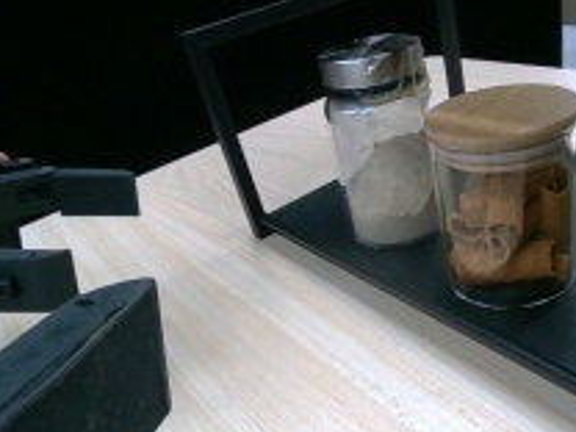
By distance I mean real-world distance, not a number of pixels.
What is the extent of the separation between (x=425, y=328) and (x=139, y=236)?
0.313m

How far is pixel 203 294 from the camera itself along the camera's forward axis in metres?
0.448

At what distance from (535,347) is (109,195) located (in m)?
0.250

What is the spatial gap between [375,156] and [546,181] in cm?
11.9

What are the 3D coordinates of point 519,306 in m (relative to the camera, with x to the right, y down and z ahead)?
(0.127, 0.049, 0.315)

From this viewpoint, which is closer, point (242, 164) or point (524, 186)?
point (524, 186)

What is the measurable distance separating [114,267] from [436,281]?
283 mm

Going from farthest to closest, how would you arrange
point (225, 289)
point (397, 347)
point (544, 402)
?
point (225, 289) > point (397, 347) > point (544, 402)

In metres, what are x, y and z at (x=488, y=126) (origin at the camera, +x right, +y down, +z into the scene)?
(0.095, -0.043, 0.277)

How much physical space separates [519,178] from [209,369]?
0.213 metres

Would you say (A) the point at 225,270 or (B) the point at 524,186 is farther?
(A) the point at 225,270

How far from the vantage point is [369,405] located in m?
0.302

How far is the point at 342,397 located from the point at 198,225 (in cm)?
28.1

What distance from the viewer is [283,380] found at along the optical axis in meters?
0.340

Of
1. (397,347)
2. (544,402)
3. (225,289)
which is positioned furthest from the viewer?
(225,289)

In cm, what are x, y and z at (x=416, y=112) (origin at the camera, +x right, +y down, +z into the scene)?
(7.8, -6.2, 36.0)

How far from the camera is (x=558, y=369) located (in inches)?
10.51

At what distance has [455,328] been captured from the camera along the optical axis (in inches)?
12.92

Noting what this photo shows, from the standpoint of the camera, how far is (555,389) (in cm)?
27.3

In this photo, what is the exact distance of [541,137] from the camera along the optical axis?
262 mm

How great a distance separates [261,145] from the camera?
0.713 meters

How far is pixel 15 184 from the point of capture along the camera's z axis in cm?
34.9

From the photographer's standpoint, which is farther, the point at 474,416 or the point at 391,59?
the point at 391,59
